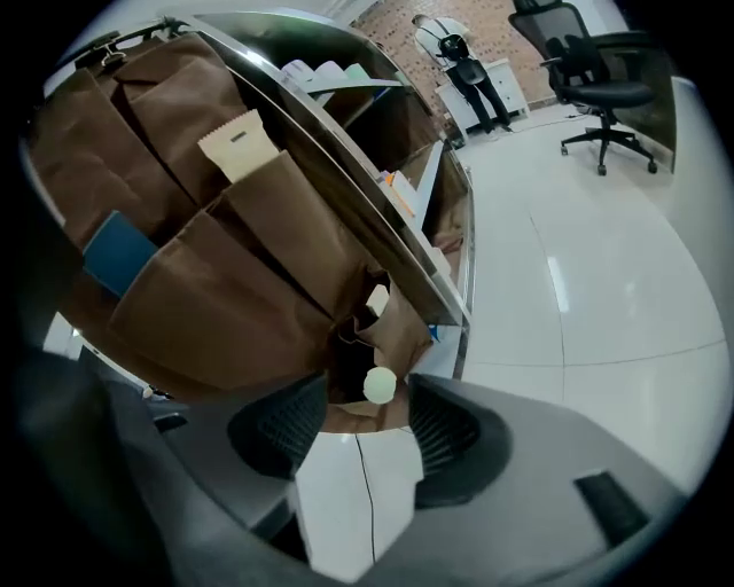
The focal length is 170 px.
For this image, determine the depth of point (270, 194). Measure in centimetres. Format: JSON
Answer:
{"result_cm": 11}
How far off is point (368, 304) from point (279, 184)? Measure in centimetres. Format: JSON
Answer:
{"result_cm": 15}
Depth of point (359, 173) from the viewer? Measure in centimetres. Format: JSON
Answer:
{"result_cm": 19}
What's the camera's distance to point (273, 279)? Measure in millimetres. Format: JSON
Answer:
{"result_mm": 141}
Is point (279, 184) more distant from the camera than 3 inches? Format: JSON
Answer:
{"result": true}
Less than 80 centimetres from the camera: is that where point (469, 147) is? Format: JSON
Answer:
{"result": false}
